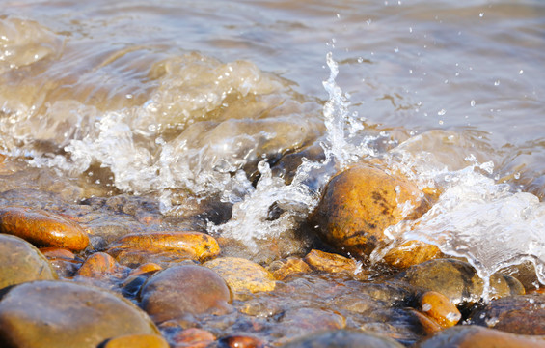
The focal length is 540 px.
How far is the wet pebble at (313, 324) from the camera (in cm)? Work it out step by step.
Edges: (281, 338), (346, 323)
True span: about 30.8 cm
Span in the image = sqrt((346 - 281)^2 + (338 - 323)^2) = 67 px
Depth = focal length * true span / span in the image = 540 * 30.8 / 67 = 248.2 cm
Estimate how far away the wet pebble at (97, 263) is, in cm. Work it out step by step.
Edges: (79, 268), (123, 268)
True span: about 22.8 cm
Span in the image = 123 - 79 = 44 px
Depth = focal length * true span / span in the image = 540 * 22.8 / 44 = 279.8 cm
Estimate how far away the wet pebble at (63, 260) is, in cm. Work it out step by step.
Edges: (48, 247), (71, 278)
True span: about 20.0 cm
Span in the image = sqrt((71 - 48)^2 + (278 - 247)^2) = 39 px
Depth = focal length * true span / span in the image = 540 * 20.0 / 39 = 276.9 cm
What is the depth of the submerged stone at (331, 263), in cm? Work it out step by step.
Edges: (304, 257), (361, 270)
True span: about 35.4 cm
Span in the image = sqrt((361 - 304)^2 + (270 - 257)^2) = 58 px
Depth = focal length * true span / span in the image = 540 * 35.4 / 58 = 329.6 cm
